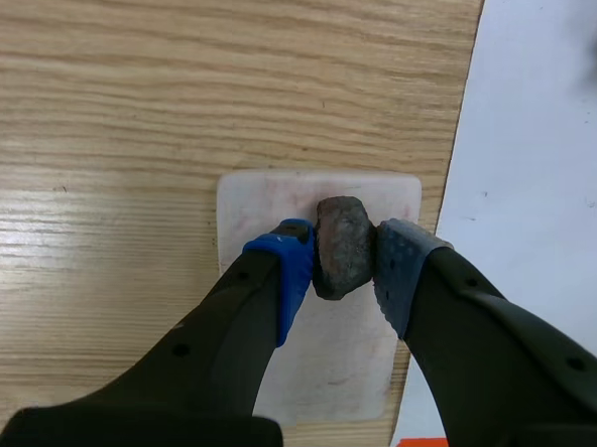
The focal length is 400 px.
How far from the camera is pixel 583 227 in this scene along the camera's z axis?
13.9 centimetres

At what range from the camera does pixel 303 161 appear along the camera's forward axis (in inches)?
4.96

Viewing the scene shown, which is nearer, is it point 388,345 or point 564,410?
point 564,410

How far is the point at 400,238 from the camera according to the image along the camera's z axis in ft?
0.40

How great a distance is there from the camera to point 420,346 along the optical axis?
0.391ft

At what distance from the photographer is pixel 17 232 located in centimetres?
13.1

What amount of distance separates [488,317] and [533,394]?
18mm

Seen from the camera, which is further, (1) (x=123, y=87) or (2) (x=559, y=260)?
(2) (x=559, y=260)

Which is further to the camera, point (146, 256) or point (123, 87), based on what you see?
point (146, 256)

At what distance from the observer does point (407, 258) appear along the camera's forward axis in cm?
11.9

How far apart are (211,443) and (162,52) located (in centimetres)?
10.2

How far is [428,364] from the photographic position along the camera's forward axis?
0.12 metres

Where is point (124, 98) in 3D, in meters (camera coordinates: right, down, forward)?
(-0.051, -0.037, 0.116)

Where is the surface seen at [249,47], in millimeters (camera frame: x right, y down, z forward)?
(-14, -50, 113)

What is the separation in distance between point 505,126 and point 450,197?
2.8 centimetres

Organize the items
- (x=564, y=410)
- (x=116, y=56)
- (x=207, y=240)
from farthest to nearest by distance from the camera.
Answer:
(x=207, y=240)
(x=116, y=56)
(x=564, y=410)

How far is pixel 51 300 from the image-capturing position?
0.14 metres

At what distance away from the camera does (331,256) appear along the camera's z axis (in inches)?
5.17

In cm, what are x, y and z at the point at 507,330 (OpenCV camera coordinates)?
(4.4, 2.3, 8.3)

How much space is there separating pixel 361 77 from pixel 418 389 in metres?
0.13

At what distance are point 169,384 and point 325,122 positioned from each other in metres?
0.09

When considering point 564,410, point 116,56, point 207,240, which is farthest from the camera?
point 207,240

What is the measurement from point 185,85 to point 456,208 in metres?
0.10
